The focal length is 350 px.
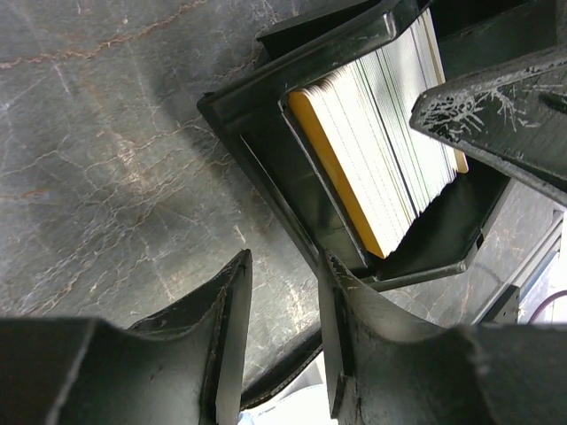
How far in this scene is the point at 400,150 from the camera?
0.147 m

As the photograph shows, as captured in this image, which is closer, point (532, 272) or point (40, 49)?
point (40, 49)

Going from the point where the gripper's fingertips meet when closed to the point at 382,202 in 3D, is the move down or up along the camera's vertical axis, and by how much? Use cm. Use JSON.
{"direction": "up", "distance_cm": 2.4}

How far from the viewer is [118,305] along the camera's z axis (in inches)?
5.50

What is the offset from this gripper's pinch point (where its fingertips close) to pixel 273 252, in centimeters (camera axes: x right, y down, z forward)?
(-0.6, 0.1, 3.8)

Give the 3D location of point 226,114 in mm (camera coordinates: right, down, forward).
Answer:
(-21, -33, 116)

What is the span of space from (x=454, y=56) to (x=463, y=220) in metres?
0.081

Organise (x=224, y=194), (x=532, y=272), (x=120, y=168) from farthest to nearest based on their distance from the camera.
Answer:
(x=532, y=272) > (x=224, y=194) > (x=120, y=168)

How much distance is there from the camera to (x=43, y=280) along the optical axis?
122mm

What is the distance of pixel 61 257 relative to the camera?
0.406 ft

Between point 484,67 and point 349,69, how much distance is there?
90mm

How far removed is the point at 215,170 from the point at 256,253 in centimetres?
4.9

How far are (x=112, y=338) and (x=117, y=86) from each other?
0.377 ft

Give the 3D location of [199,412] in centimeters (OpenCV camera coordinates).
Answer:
(-1.7, 3.9, 6.7)

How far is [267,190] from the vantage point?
0.138m

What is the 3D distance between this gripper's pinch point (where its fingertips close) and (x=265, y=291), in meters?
0.046

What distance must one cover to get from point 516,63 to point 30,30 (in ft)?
0.479

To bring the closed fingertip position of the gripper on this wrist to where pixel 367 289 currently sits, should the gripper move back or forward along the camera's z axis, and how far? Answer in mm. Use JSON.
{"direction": "back", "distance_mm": 49}

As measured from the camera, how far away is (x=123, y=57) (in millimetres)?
125

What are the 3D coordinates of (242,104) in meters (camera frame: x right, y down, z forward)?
(-0.015, -0.036, 0.113)

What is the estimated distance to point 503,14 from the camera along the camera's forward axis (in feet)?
0.509

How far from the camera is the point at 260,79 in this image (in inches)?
4.22

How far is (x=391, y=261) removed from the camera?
16.9 centimetres

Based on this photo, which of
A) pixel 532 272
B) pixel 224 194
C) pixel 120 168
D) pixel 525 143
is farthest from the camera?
pixel 532 272

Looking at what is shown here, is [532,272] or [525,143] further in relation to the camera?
[532,272]

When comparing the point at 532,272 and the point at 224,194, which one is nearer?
the point at 224,194

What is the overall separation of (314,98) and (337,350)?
7.6 centimetres
